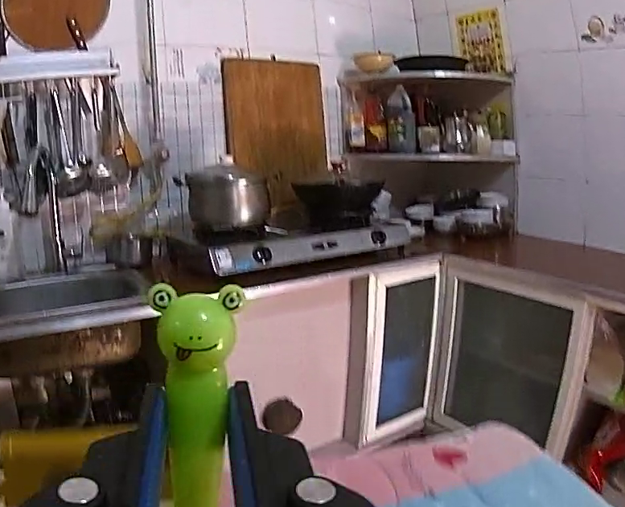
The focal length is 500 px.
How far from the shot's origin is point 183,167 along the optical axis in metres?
1.655

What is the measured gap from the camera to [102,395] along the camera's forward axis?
1.409 m

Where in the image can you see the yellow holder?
(63, 464)

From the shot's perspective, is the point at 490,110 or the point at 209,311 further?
the point at 490,110

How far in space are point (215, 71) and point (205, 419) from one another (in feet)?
5.756

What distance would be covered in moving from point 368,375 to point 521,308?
1.727 ft

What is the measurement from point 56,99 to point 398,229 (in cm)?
116.3

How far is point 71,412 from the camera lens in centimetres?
135.3

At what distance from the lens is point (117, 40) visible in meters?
1.459

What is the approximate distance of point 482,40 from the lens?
6.454ft

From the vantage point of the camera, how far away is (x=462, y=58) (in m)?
2.073

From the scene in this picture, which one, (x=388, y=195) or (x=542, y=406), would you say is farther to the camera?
(x=388, y=195)

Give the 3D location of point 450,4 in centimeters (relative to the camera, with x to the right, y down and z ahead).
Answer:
(70.1, -113.6, 204.9)

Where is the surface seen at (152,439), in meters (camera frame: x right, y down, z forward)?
(-0.031, 0.038, 0.090)

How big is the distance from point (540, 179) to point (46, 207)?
1844 mm

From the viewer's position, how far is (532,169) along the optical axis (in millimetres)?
1903

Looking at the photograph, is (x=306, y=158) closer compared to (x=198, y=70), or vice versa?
(x=198, y=70)

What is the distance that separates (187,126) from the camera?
5.384 feet
